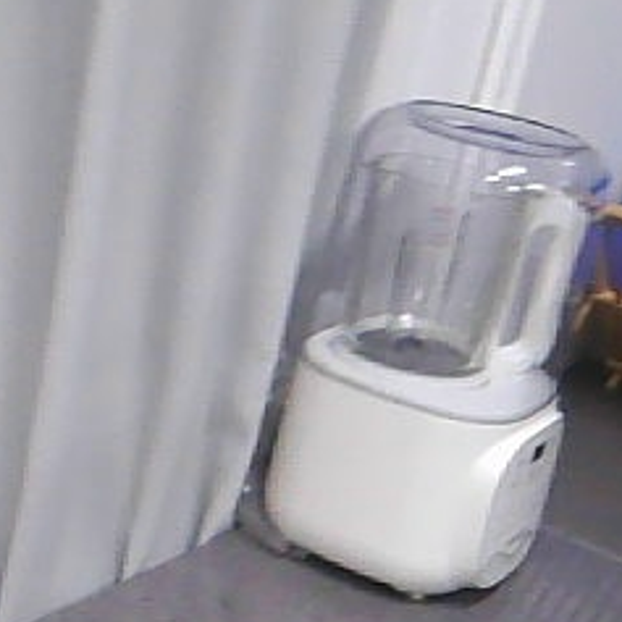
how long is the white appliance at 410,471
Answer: Approximately 37.4 cm.
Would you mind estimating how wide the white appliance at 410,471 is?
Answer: Approximately 19.7 cm.
